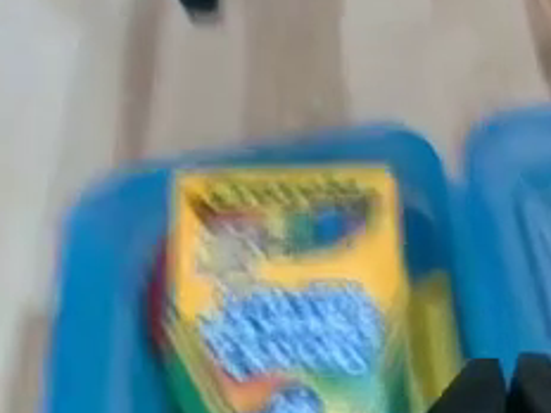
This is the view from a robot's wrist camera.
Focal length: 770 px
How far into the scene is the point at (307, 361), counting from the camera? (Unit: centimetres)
22.7

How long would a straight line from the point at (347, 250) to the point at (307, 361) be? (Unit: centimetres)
3.9

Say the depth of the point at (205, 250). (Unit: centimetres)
25.2

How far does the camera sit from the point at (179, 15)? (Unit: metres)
0.412

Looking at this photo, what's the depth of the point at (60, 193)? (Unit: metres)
0.361

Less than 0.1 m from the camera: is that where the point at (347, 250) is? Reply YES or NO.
NO

